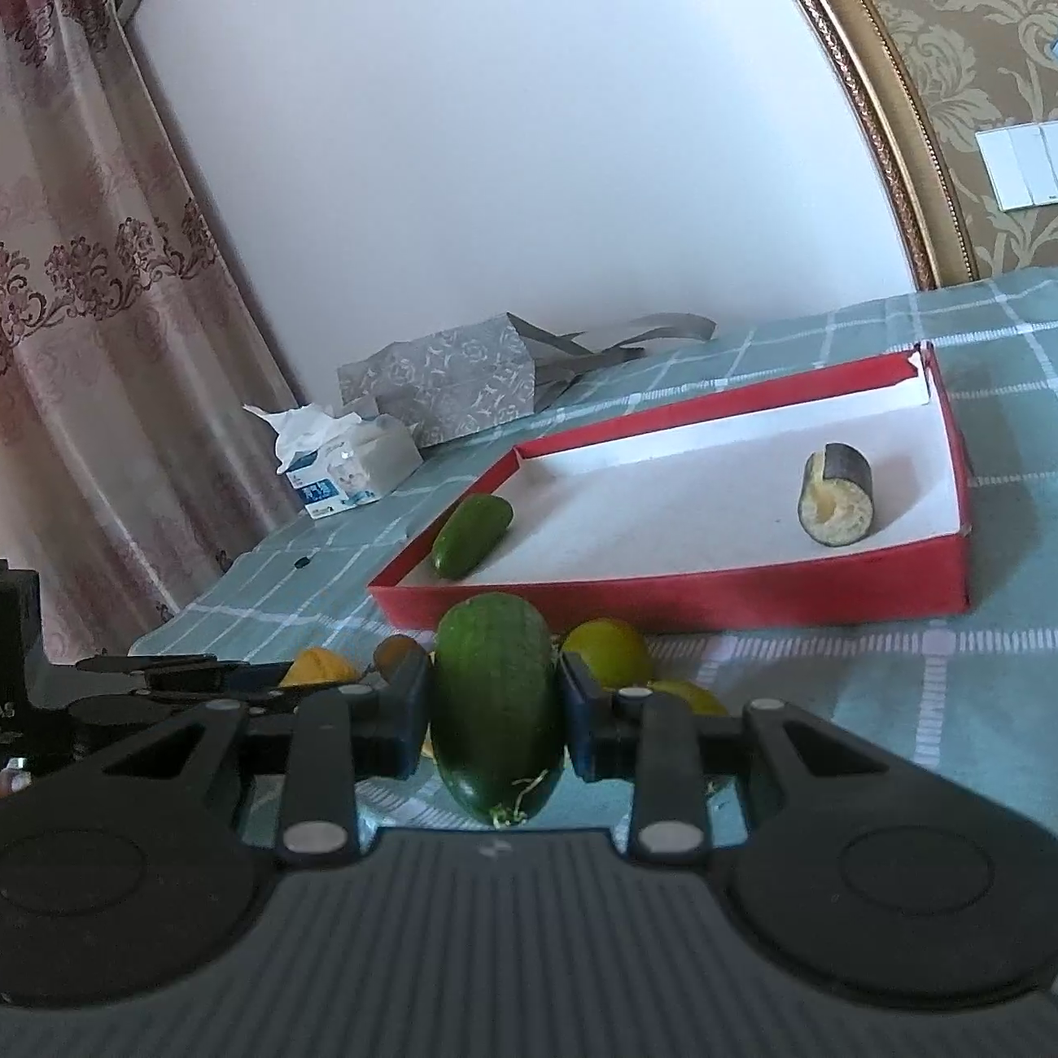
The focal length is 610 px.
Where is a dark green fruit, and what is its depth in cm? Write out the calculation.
Location: (472, 531)
Endpoints: (448, 518), (490, 551)
Span in pixels = √((490 − 448)² + (551 − 518)²) = 53 px
Physical span ≈ 3.5 cm
Distance = focal length × physical span ÷ span in pixels = 610 × 3.5 ÷ 53 = 40.3 cm
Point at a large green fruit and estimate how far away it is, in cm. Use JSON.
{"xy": [495, 710], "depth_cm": 11.1}
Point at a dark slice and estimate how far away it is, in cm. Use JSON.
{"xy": [834, 509], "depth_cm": 23.0}
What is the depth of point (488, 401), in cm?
68.1
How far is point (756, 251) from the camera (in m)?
0.701
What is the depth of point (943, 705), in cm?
14.7
